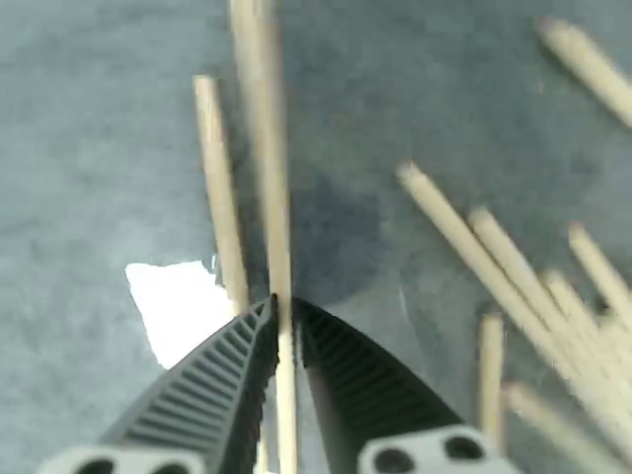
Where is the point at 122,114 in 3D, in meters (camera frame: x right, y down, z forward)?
(-0.037, -0.024, 0.089)

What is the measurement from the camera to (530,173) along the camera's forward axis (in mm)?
97

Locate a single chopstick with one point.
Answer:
[266, 148]

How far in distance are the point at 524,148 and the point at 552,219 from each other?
0.020 metres

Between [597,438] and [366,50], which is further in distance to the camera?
[597,438]

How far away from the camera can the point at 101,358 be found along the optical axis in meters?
0.121

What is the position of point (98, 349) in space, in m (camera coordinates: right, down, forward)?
(-0.055, 0.030, 0.119)

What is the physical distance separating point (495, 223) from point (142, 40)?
0.083 metres

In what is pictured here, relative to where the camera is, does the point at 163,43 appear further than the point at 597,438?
No

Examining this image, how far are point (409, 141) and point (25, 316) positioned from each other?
10.3 cm

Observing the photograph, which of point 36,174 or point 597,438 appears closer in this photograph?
point 36,174

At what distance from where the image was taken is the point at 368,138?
0.094 m

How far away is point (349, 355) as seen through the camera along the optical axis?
10.2 cm

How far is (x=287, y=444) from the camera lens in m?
0.143

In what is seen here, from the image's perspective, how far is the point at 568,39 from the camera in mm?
83

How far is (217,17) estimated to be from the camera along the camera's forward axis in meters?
0.081

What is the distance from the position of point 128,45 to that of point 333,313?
77 mm

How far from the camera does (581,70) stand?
86mm
